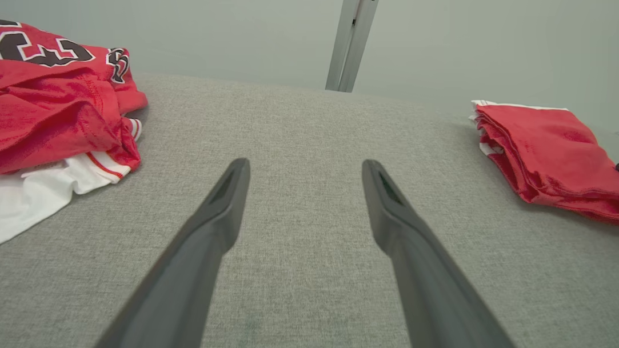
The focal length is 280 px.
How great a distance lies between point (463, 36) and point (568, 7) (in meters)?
0.256

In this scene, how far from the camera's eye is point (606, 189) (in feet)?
0.815

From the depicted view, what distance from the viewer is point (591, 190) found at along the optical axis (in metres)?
0.248

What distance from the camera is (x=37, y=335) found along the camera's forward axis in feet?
0.441

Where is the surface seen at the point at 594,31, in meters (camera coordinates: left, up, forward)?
(-0.731, 0.362, 0.678)

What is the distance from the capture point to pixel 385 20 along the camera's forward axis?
0.629 metres

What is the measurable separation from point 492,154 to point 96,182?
0.381 m

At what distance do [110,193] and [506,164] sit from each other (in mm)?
368

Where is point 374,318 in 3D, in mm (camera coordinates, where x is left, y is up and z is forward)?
(-38, -86, 173)

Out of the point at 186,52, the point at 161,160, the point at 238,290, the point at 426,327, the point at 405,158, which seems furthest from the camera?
the point at 186,52

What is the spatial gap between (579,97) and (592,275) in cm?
87.4

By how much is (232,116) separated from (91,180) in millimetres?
148

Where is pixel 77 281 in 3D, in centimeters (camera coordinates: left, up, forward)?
(13.4, -6.3, 15.5)

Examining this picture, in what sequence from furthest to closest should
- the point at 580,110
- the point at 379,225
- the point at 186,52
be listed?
1. the point at 580,110
2. the point at 186,52
3. the point at 379,225

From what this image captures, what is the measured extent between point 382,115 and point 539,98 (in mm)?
725

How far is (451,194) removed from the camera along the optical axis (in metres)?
0.262

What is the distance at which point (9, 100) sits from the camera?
0.616ft

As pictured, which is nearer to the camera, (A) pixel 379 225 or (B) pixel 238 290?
(A) pixel 379 225

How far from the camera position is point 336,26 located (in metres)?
0.627

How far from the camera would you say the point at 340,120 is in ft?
1.103

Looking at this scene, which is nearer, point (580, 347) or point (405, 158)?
point (580, 347)

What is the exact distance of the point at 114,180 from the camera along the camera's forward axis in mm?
201

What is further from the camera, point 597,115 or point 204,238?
point 597,115
